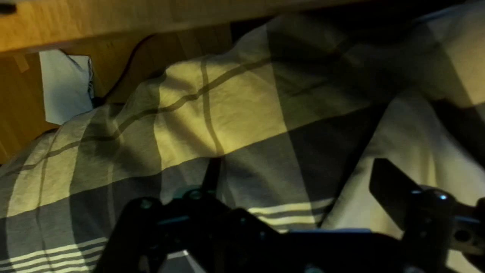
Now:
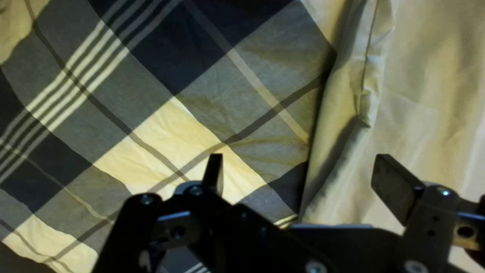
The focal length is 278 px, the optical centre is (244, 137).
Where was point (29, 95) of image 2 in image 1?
[1, 255]
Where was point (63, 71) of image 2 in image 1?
[29, 256]
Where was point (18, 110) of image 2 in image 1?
out of view
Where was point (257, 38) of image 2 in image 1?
out of view
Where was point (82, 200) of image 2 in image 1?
out of view
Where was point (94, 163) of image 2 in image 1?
out of view
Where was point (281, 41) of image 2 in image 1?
out of view
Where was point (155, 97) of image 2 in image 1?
out of view
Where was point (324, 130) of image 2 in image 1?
out of view
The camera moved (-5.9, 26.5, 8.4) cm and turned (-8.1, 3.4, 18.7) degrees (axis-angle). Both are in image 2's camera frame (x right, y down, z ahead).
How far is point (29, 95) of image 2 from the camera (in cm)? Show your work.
Match in image 1: (1, 255)
Lens distortion: small
Without the rotation = (1, 255) rotated by (8.1, -3.4, -18.7) degrees = (33, 287)
Parallax in y = 287 - 95 = 192 px
Pixels from centre = 287 - 137 = 150 px
Depth = (focal length * move down - pixels from centre * move ahead) / parallax = (278 * 26.5 - 150 * 8.4) / 192 = (7367 - 1260) / 192 = 6107 / 192 = 31.8 cm
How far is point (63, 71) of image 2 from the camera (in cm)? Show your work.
Match in image 1: (29, 256)
Lens distortion: small
Without the rotation = (29, 256) rotated by (8.1, -3.4, -18.7) degrees = (60, 279)
Parallax in y = 279 - 71 = 208 px
Pixels from centre = 279 - 137 = 142 px
Depth = (focal length * move down - pixels from centre * move ahead) / parallax = (278 * 26.5 - 142 * 8.4) / 208 = (7367 - 1192.8) / 208 = 6174.2 / 208 = 29.7 cm
